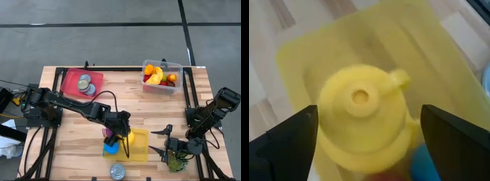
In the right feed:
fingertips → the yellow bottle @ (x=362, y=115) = 0.006 m
